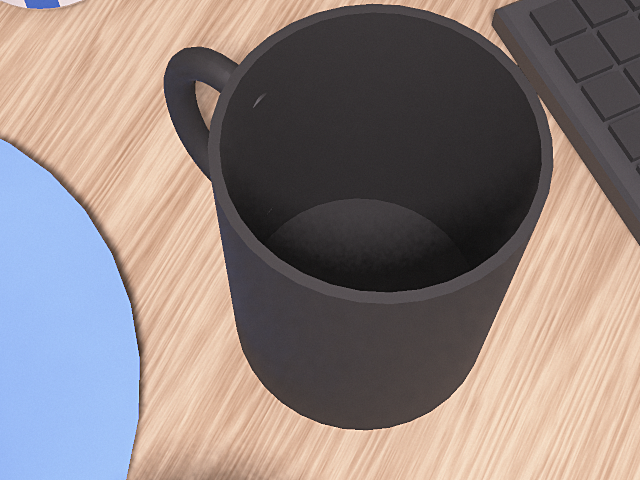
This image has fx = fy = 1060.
<question>How far off is the mug @ (367, 202) from whoever took this picture?</question>
<answer>It's roughly 39.2 centimeters from the lens.</answer>
<question>What's the straight distance from the spot at pixel (408, 369) over to the mug @ (367, 202)?</question>
<answer>Close to 10.1 centimeters.</answer>
<question>Quick one: the spot at pixel (111, 246) nearer the lens than the spot at pixel (408, 369)?</question>
<answer>nope</answer>
<question>So how far away from us is the spot at pixel (339, 414) in this picture?</question>
<answer>Looks like 34.5 centimeters.</answer>
<question>What is the distance between the camera and the spot at pixel (50, 434)?</question>
<answer>About 34.7 centimeters.</answer>
<question>the depth at the spot at pixel (509, 167)?</question>
<answer>Somewhere near 31.0 centimeters.</answer>
<question>The spot at pixel (490, 414) farther than the spot at pixel (515, 95) by?</question>
<answer>Around 7.5 centimeters, I think.</answer>
<question>What's the as-the-crow-flies distance from the spot at pixel (339, 414) to the spot at pixel (50, 434)?</question>
<answer>Looks like 9.4 centimeters.</answer>
